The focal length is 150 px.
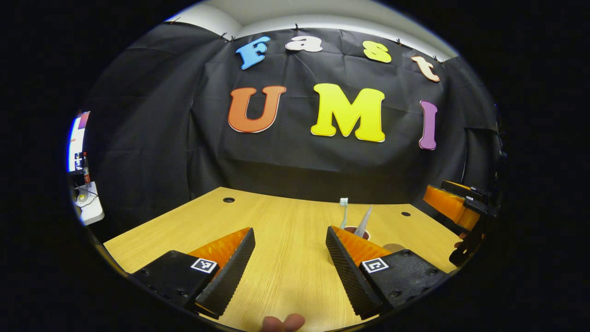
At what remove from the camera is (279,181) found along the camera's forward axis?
841 millimetres

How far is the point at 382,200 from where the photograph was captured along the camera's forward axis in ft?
2.58

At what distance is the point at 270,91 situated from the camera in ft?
2.58

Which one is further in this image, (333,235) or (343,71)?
(343,71)

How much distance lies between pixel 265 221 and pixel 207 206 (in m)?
0.29

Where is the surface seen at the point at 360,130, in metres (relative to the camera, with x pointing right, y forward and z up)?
(0.375, 0.750, 0.245)

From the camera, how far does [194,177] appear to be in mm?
854

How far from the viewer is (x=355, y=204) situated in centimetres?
80.3

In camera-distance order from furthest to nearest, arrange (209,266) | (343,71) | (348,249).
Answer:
(343,71)
(348,249)
(209,266)

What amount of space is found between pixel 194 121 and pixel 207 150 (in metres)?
0.26

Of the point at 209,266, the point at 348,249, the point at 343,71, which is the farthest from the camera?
the point at 343,71

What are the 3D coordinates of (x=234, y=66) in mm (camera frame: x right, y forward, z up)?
(-444, 783, 867)

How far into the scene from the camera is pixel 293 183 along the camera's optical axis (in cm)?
83.5

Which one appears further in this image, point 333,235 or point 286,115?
point 286,115

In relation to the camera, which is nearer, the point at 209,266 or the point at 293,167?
the point at 209,266

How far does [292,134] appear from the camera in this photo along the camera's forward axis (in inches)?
31.54

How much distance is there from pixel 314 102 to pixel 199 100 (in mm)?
761

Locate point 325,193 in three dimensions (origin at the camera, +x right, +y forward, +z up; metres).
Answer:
(0.177, 0.821, -0.159)

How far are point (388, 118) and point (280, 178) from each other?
0.77 meters

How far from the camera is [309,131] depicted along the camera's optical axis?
79.2 cm

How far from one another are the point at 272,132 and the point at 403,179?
871mm

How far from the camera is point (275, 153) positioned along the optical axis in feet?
2.69

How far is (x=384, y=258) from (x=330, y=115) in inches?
32.33
